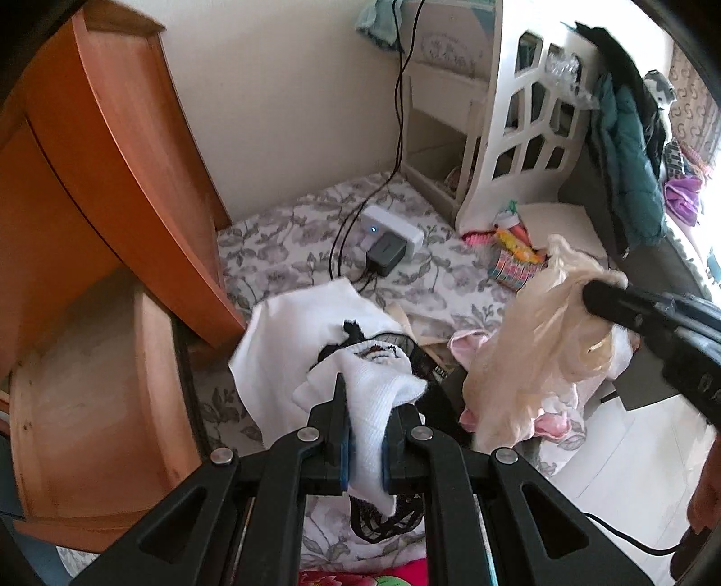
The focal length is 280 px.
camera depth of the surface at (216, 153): 42.9 cm
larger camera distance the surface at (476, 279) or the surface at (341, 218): the surface at (341, 218)
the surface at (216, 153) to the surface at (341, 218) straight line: 29.7 cm
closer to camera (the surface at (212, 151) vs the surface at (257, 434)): the surface at (257, 434)
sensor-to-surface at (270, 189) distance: 55.9 cm
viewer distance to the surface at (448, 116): 41.4 cm
